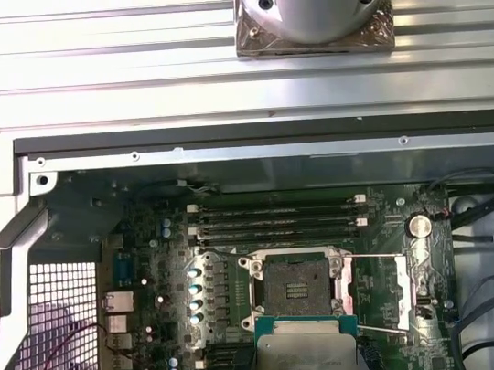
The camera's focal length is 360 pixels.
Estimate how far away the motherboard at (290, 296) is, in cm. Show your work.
Physical size ≈ 30.3 cm
Opposite edges: (104, 301), (454, 292)
Size in the image = √((454 − 104)² + (301 − 292)²) = 350 px
Depth = focal length × physical size / size in the image = 360 × 30.3 / 350 = 31.2 cm
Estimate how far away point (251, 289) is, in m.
0.320
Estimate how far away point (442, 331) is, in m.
0.321
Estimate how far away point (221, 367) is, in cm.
31.6
